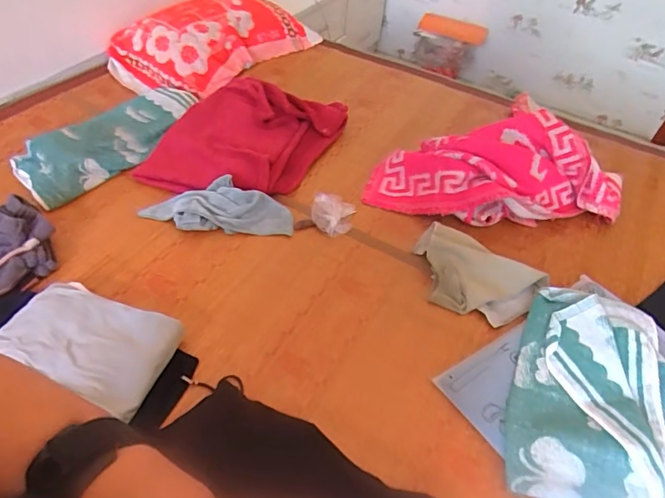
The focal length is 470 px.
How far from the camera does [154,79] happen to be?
132.6 centimetres

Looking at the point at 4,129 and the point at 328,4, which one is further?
the point at 328,4

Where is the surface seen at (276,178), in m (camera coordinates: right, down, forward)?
(-0.126, -0.157, 1.047)

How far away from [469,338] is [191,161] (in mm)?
703

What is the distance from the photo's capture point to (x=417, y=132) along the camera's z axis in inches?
47.11

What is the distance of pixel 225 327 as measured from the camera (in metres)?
0.822

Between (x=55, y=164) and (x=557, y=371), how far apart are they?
1.048 metres

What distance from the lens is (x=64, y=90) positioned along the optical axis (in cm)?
125.0

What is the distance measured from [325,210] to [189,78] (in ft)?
2.084

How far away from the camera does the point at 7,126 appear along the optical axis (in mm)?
1134

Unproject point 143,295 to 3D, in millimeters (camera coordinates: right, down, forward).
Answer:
(-345, 85, 857)

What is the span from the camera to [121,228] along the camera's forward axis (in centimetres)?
96.3

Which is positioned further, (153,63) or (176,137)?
(153,63)

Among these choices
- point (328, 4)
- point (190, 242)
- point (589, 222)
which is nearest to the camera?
point (190, 242)

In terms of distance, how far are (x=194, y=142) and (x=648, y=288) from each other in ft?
3.335

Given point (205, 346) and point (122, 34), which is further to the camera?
point (122, 34)

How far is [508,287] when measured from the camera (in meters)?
0.889

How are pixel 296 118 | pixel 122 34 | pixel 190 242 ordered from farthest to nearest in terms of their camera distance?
pixel 122 34, pixel 296 118, pixel 190 242

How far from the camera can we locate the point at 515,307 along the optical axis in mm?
871

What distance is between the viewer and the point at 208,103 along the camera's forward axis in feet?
3.939

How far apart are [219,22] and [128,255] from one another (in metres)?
0.833

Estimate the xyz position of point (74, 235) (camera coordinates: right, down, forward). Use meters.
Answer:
(-0.516, -0.028, 0.941)

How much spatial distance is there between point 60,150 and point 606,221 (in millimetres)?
1201
